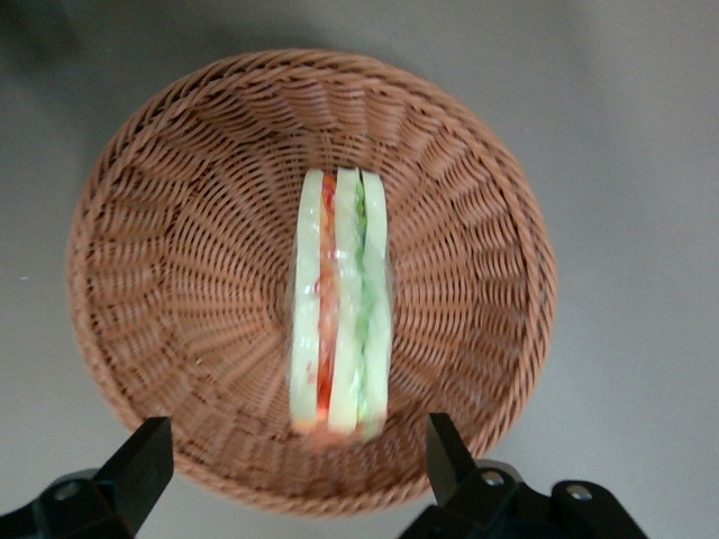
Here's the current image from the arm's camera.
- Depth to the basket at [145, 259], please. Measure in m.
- 0.294 meters
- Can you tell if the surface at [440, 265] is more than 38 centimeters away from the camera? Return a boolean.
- false
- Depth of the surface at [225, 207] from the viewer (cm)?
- 29.1 centimeters
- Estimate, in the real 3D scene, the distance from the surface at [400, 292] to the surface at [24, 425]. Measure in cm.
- 32.0 centimeters
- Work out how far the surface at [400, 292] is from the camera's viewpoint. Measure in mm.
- 298 millimeters
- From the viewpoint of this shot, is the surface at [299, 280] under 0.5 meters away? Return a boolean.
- true
